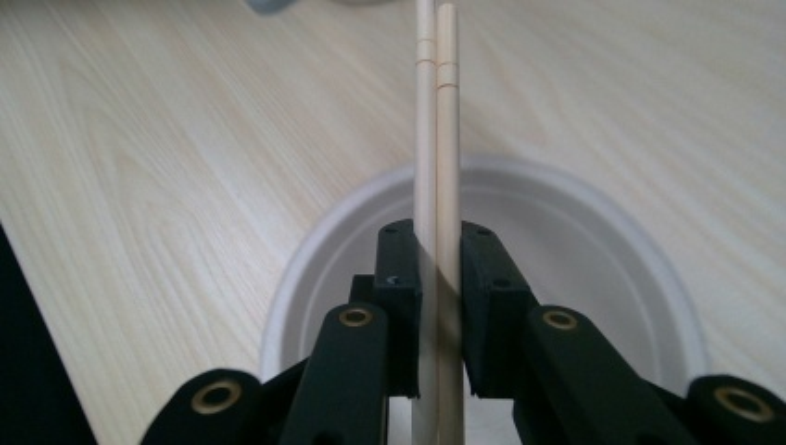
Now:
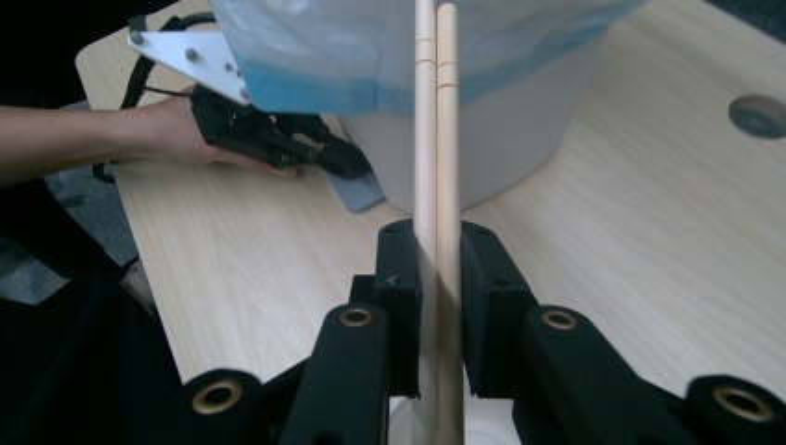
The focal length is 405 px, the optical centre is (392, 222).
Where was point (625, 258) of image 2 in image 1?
[669, 20]
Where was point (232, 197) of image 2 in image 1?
[86, 18]
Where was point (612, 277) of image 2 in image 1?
[652, 46]
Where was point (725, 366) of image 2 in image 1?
out of view
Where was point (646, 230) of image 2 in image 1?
out of view
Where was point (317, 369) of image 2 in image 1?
on the gripper
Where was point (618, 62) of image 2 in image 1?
out of view
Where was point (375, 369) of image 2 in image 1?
on the gripper
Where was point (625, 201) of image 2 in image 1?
out of view
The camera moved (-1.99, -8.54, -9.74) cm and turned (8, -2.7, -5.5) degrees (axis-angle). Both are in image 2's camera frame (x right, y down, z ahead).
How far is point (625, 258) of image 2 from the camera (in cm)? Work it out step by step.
Same point in image 1: (669, 20)
Lens distortion: small
With the camera's turn undone = (669, 20) rotated by (-8, 2.7, 5.5) degrees = (697, 108)
Disparity in y = 108 - 258 = -150 px
Pixels from centre = 108 - 222 = -114 px
Depth = (focal length * move down - pixels from centre * move ahead) / disparity = (405 * (-8.54) - (-114) * (-9.74)) / (-150) = (-3458.7 - 1110.36) / (-150) = -4569.06 / (-150) = 30.5 cm
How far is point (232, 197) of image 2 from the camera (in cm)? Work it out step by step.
Same point in image 1: (86, 18)
Lens distortion: small
With the camera's turn undone = (86, 18) rotated by (-8, 2.7, 5.5) degrees = (148, 65)
Disparity in y = 65 - 197 = -132 px
Pixels from centre = 65 - 222 = -157 px
Depth = (focal length * move down - pixels from centre * move ahead) / disparity = (405 * (-8.54) - (-157) * (-9.74)) / (-132) = (-3458.7 - 1529.18) / (-132) = -4987.88 / (-132) = 37.8 cm
